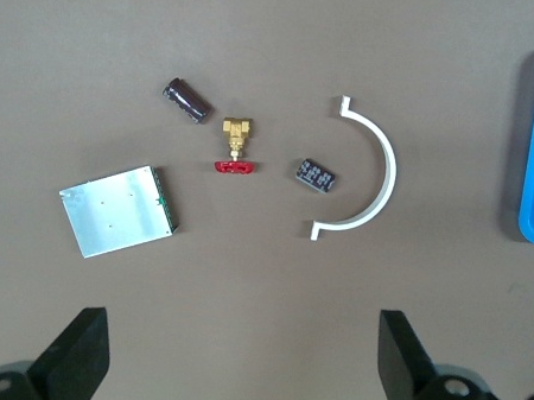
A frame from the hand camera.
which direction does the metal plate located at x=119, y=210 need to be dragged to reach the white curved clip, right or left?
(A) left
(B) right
B

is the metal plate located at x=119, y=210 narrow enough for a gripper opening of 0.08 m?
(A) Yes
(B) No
B

